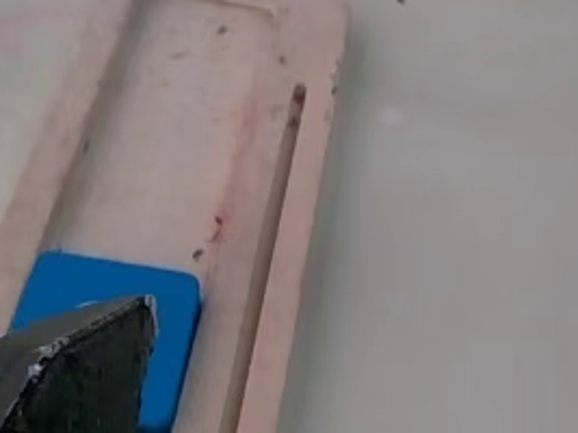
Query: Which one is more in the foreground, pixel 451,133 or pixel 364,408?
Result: I'd say pixel 364,408.
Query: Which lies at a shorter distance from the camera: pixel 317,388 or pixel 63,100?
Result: That would be pixel 317,388.
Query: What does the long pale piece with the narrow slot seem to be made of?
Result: Wood, by the look of it
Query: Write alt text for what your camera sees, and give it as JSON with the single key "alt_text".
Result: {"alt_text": "A dark, worn gripper tip over a flat blue object in a pale, slotted tray on a light surface"}
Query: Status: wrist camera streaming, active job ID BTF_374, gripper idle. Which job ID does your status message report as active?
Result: The active job ID is BTF_374.
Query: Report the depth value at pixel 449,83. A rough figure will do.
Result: Approximately 8 in.
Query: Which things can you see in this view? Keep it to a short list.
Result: Pale slotted tray, flat blue object, dark gripper tip, light surface
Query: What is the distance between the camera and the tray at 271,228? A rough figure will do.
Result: 7 in.
